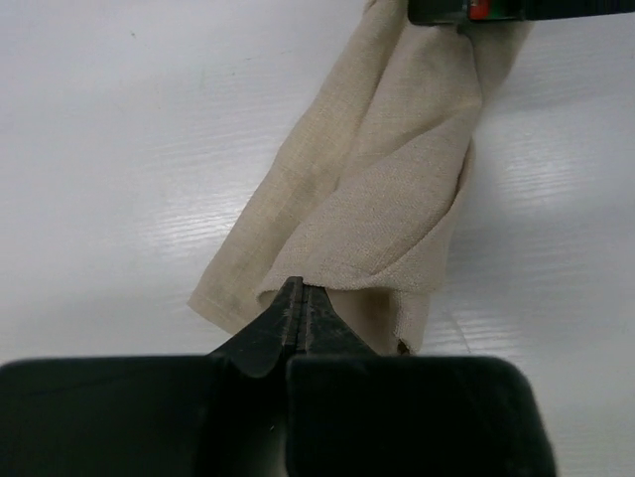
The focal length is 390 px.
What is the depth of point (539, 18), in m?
0.12
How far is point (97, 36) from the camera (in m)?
0.22
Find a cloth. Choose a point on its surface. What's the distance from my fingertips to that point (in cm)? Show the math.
Where the fingertips would meet: at (305, 286), depth ≈ 14.9 cm
Cloth: at (351, 213), depth ≈ 16.6 cm
Forward = object depth − fingertip depth = 16.6 − 14.9 = 1.7 cm
Right of the fingertips ≈ 1.9 cm
Down from the fingertips ≈ -2.9 cm
Total distance = √(forward² + right² + down²) = √(1.7² + 1.9² + (-2.9)²) = 3.9 cm
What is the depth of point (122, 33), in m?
0.22
